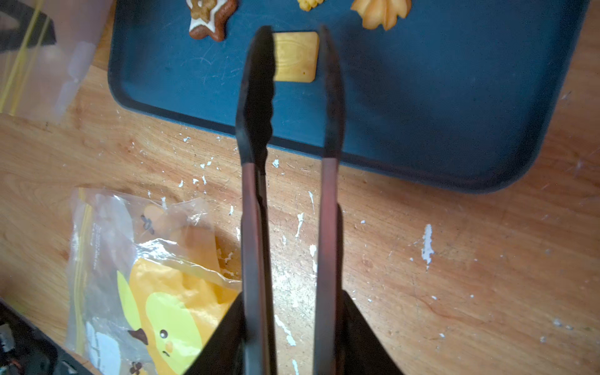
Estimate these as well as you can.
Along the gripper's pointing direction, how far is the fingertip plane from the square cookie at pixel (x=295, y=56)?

The fingertips would draw level with the square cookie at pixel (x=295, y=56) after a forward move of 14.0 centimetres.

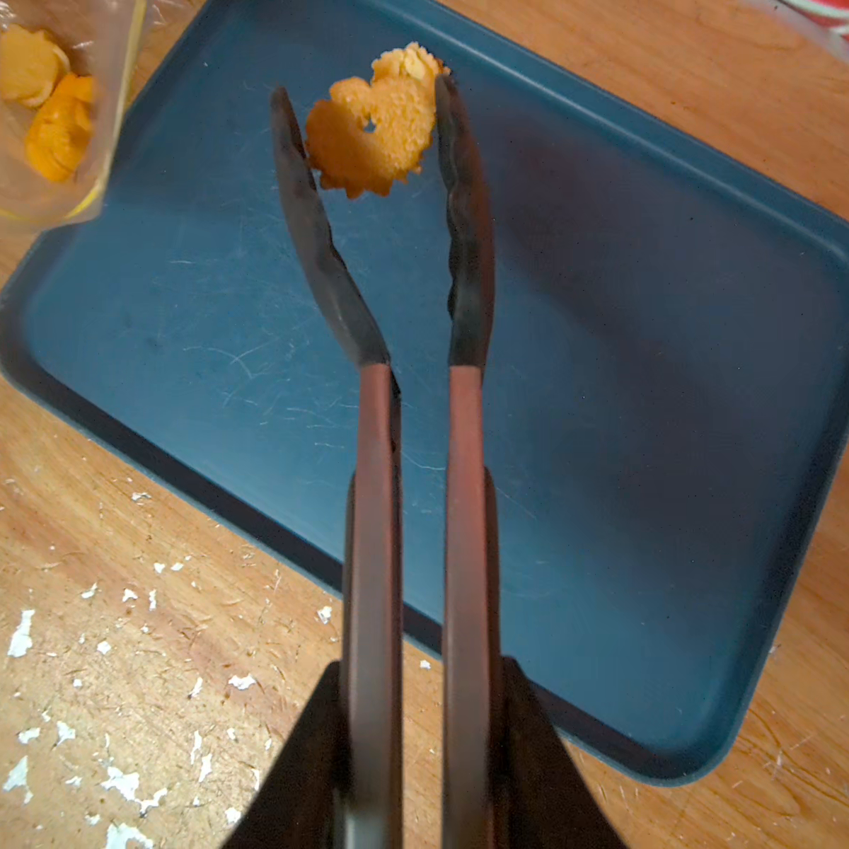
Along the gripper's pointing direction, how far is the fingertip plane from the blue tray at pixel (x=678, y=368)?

The fingertips would draw level with the blue tray at pixel (x=678, y=368) after a forward move of 16.2 centimetres.

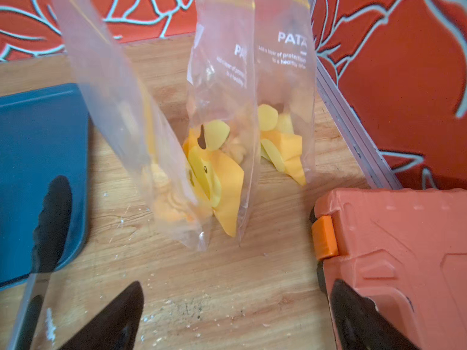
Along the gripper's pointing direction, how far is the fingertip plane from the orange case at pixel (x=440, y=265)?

The fingertips would draw level with the orange case at pixel (x=440, y=265) after a forward move of 5.8 centimetres.

